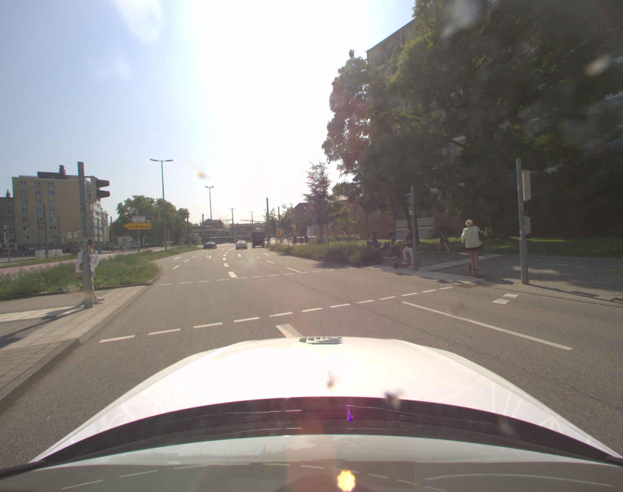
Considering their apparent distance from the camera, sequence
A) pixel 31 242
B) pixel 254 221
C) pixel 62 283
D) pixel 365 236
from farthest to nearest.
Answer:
pixel 31 242 > pixel 254 221 > pixel 365 236 > pixel 62 283

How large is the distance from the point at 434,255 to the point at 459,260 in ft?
8.62

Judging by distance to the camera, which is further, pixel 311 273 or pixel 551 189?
pixel 551 189

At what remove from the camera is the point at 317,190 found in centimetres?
1845

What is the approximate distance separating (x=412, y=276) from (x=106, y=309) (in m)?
9.30

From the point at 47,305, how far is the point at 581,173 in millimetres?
22261

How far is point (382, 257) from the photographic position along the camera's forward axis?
14672 millimetres

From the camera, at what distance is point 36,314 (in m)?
6.30

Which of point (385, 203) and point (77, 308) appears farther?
point (385, 203)

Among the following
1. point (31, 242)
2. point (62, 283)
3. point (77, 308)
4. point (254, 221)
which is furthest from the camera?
point (31, 242)

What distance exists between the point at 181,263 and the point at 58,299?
1259 centimetres

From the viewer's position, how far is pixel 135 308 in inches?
257

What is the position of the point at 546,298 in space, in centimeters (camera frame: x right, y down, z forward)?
(528, 117, 584)

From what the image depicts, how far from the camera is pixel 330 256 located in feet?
53.8

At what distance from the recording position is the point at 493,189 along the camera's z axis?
14.1 m

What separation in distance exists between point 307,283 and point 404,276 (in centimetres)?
368

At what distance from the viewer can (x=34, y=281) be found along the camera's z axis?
8689mm

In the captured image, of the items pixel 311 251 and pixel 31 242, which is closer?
pixel 311 251

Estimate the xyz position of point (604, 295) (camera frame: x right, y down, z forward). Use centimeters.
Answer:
(650, 108, 573)

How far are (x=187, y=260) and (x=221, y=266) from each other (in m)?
8.99

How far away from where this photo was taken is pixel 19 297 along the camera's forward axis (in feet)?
27.5

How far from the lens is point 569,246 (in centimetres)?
1160

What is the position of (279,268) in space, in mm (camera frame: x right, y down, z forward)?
(-1707, 1197, 14402)
